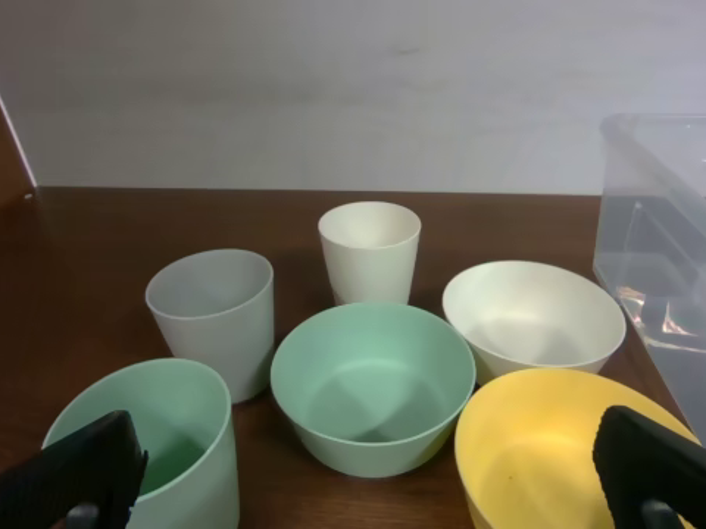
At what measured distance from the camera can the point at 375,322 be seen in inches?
13.01

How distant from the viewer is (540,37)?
0.515 m

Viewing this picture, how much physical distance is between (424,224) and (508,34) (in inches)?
8.99

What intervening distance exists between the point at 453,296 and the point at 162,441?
21.0 centimetres

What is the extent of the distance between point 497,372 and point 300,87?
43.2 centimetres

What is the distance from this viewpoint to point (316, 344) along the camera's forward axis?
0.316 meters

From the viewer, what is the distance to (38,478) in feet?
0.227

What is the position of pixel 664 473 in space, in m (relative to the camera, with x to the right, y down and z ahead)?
(0.049, 0.033, 0.073)

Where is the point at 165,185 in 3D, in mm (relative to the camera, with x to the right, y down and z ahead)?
(-259, -109, 671)

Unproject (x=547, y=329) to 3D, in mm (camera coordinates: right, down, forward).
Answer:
(150, 50, 360)

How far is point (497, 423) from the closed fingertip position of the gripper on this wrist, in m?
0.193

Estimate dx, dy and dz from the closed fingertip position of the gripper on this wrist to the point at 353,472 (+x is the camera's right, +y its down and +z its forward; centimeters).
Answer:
(-0.3, 7.7, 15.8)

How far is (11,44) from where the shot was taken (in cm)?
60.8

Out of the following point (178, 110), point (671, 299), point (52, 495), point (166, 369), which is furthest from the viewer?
point (178, 110)

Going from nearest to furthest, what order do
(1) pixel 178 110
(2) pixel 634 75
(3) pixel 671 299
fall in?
(3) pixel 671 299, (2) pixel 634 75, (1) pixel 178 110

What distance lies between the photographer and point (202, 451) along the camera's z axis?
0.254 m

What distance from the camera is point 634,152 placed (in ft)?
1.055

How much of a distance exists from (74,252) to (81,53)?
0.855ft

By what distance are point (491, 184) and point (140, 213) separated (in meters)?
0.441

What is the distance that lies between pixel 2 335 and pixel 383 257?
1.067 feet

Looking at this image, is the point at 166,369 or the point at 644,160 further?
the point at 644,160

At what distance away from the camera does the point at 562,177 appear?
0.584 m

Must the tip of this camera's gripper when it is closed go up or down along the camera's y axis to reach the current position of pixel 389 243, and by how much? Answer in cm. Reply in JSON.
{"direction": "up", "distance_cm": 5.1}

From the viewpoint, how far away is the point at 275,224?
0.558 meters

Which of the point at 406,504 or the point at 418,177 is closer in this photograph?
the point at 406,504

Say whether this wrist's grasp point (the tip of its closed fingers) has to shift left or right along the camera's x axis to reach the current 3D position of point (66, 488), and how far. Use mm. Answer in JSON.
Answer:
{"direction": "left", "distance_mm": 47}

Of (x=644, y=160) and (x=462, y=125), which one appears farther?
(x=462, y=125)
